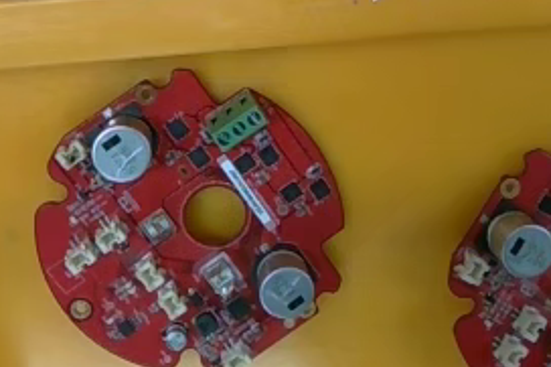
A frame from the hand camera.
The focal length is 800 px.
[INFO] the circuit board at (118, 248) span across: 0.092 m.
